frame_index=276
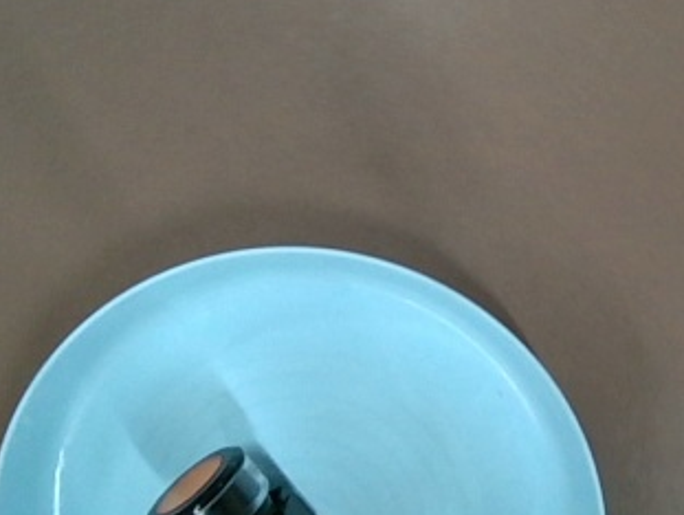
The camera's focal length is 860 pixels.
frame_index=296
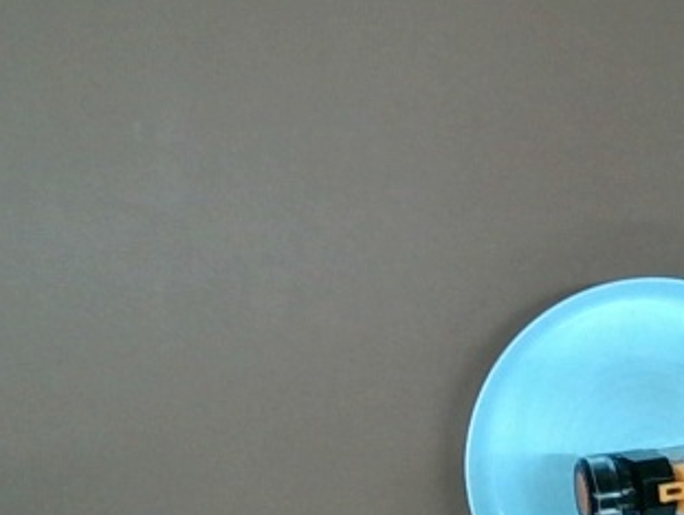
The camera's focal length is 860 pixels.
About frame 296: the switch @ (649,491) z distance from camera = 37.8 cm.
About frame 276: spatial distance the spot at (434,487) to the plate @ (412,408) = 2.7 cm.
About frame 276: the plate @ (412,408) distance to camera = 26.3 cm.
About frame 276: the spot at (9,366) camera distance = 28.2 cm.
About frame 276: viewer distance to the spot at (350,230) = 26.5 cm.
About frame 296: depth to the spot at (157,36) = 46.8 cm.
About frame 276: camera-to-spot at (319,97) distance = 26.1 cm.
